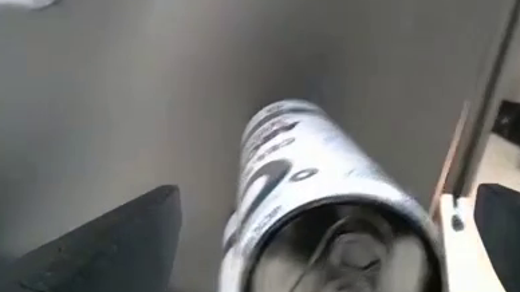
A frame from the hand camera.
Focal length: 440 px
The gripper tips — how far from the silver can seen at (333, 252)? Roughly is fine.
1cm
